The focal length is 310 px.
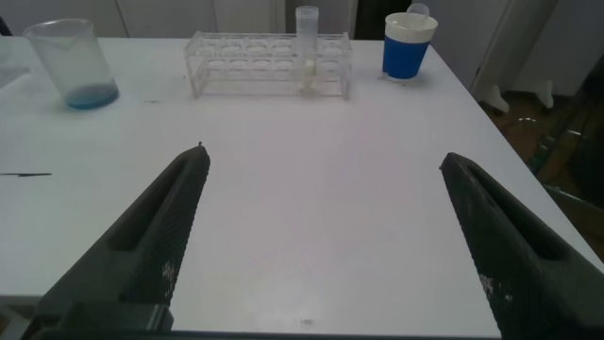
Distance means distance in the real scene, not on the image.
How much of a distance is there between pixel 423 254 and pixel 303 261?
10.9 centimetres

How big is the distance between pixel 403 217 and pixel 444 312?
0.094 meters

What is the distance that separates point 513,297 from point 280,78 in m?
0.436

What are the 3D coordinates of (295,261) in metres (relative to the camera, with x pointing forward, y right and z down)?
(0.271, -0.003, 0.078)

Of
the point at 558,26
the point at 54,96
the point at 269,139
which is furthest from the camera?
the point at 558,26

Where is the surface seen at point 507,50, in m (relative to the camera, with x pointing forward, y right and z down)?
(1.496, 1.025, -0.605)

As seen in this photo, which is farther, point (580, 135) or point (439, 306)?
point (580, 135)

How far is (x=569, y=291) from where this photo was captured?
6.5 centimetres

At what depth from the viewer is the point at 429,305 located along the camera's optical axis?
0.799 ft

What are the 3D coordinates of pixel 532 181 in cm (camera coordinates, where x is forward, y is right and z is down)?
(34.3, 26.4, 1.0)

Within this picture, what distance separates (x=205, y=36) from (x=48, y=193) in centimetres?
30.5

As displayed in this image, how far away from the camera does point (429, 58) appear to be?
0.578 m

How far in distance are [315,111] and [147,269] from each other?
0.387 m

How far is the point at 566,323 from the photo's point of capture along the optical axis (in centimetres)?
6.2

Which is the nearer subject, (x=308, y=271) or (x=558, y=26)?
(x=308, y=271)

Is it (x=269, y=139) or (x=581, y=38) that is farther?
(x=581, y=38)

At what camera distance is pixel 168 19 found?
129.0cm

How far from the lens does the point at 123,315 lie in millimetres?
62

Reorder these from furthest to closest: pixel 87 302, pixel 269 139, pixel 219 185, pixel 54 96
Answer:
pixel 54 96 → pixel 269 139 → pixel 219 185 → pixel 87 302

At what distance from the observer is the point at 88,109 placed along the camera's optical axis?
447 mm

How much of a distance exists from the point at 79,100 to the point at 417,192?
471mm

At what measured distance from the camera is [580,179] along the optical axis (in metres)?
1.299

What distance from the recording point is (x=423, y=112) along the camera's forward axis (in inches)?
17.45
